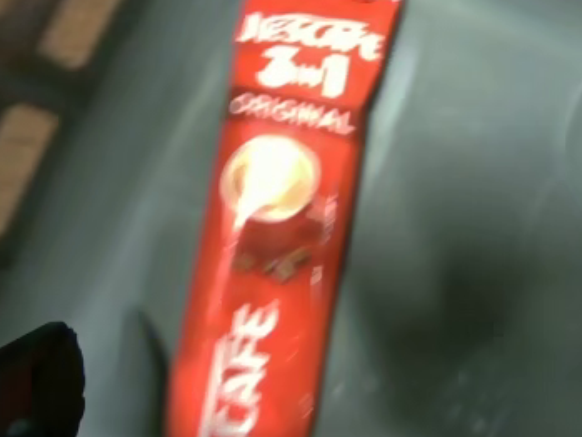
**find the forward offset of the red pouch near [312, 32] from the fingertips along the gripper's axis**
About 4.9 cm

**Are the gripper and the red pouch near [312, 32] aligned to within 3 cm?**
No

